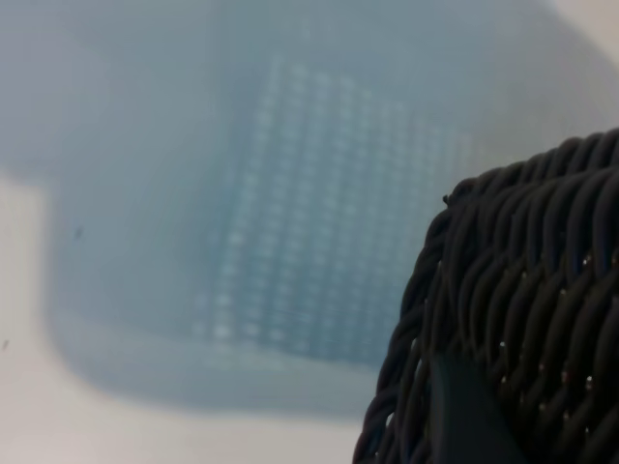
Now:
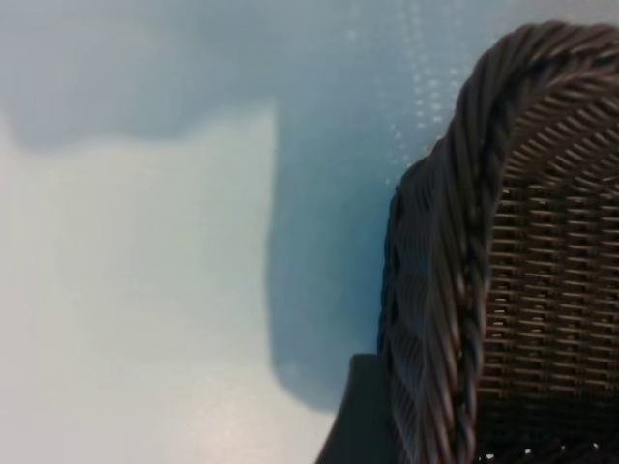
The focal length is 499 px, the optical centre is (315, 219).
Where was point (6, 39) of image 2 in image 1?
out of view
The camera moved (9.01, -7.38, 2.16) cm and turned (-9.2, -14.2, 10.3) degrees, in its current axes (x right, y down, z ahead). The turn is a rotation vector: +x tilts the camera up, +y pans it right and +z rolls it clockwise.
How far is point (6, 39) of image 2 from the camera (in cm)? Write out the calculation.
Same point in image 1: out of view, so can't triangulate
Estimated depth: about 15.6 cm
